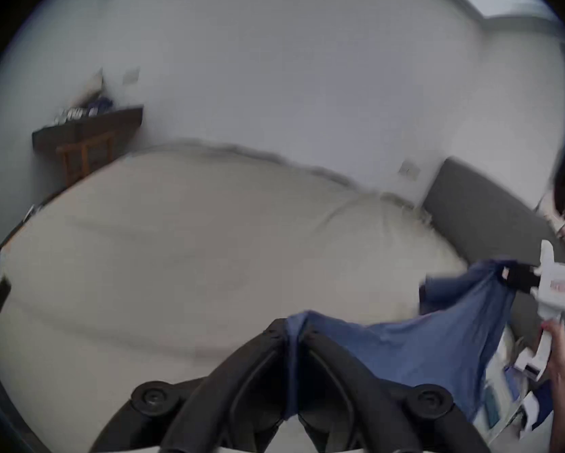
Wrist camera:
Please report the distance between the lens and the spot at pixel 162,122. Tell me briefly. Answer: The spot at pixel 162,122 sits 109.3 centimetres from the camera.
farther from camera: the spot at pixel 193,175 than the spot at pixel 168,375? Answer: Yes
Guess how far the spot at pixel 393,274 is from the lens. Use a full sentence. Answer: From the lens, the spot at pixel 393,274 is about 52.4 centimetres away.
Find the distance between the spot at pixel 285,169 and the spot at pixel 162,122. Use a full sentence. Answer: distance from the spot at pixel 285,169 to the spot at pixel 162,122 is roughly 97.7 centimetres
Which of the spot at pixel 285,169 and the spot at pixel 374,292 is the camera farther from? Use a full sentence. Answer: Between the spot at pixel 285,169 and the spot at pixel 374,292, the one lying at greater depth is the spot at pixel 285,169.
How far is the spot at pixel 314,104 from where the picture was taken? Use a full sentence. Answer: Measured from the camera, the spot at pixel 314,104 is 102.2 centimetres away.
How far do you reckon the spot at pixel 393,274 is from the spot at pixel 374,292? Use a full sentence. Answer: The straight-line distance between the spot at pixel 393,274 and the spot at pixel 374,292 is 13.3 centimetres.
